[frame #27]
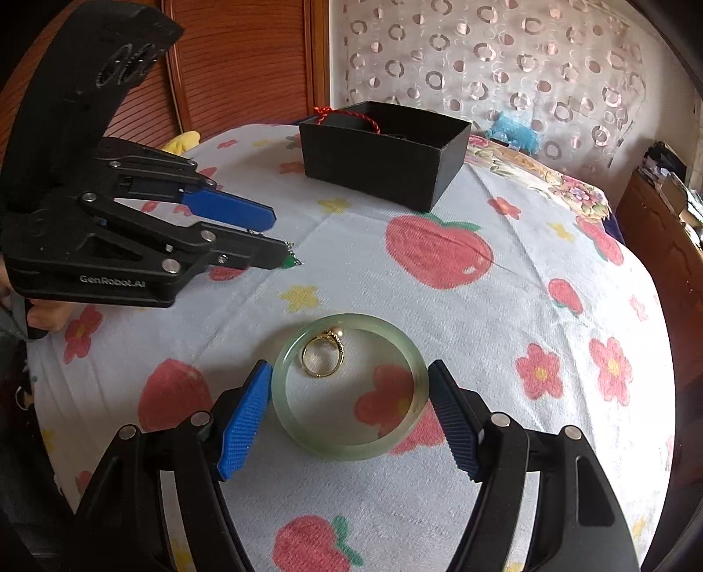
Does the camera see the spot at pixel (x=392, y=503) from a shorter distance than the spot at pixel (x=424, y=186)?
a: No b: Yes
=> b: Yes
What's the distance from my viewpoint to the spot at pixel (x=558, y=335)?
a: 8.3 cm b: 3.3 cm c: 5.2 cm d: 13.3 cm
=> d: 13.3 cm
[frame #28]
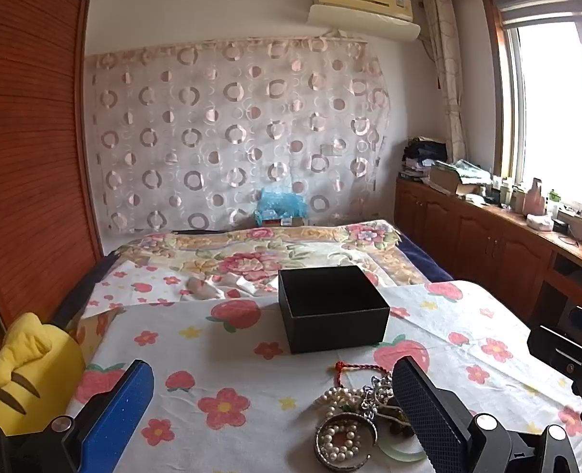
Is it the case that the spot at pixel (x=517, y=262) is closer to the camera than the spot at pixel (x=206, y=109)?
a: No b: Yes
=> b: Yes
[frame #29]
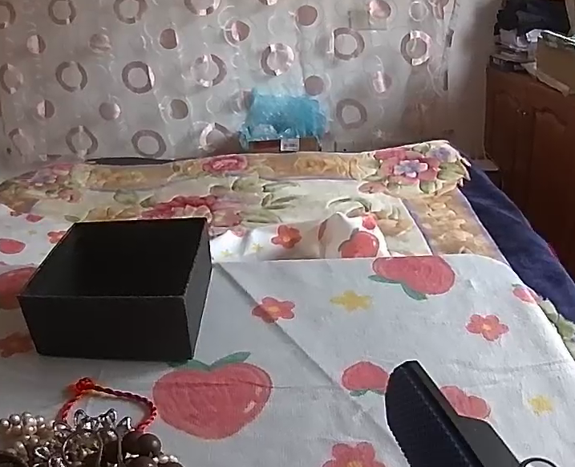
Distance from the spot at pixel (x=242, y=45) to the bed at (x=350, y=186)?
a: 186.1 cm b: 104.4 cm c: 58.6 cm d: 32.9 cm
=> b: 104.4 cm
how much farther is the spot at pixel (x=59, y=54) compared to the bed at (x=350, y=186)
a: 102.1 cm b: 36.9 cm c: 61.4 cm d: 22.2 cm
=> c: 61.4 cm
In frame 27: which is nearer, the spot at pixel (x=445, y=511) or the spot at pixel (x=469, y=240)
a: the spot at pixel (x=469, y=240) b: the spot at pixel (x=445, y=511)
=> b: the spot at pixel (x=445, y=511)
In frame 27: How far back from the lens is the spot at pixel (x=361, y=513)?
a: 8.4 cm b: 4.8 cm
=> a: 8.4 cm
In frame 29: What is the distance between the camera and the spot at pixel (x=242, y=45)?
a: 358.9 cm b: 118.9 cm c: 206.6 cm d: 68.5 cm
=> c: 206.6 cm
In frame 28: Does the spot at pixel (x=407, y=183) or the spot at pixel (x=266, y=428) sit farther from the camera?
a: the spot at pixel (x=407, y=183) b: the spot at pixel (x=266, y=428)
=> a: the spot at pixel (x=407, y=183)
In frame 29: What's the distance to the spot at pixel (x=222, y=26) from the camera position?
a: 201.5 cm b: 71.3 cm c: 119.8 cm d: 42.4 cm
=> a: 201.5 cm
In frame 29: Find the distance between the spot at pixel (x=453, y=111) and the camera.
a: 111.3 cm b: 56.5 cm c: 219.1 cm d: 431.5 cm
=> c: 219.1 cm
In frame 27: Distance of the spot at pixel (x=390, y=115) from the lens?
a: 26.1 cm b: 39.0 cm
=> a: 26.1 cm
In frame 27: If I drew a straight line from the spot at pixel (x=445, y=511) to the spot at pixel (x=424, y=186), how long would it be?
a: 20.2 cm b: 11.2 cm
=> a: 20.2 cm
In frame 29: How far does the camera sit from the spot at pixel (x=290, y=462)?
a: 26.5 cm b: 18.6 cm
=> a: 26.5 cm
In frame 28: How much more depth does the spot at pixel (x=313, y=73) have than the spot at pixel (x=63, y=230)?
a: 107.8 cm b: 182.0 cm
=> a: 107.8 cm
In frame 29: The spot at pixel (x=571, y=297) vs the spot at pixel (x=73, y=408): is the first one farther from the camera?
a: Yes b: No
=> a: Yes
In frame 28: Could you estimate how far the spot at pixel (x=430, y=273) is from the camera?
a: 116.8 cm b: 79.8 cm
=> a: 116.8 cm
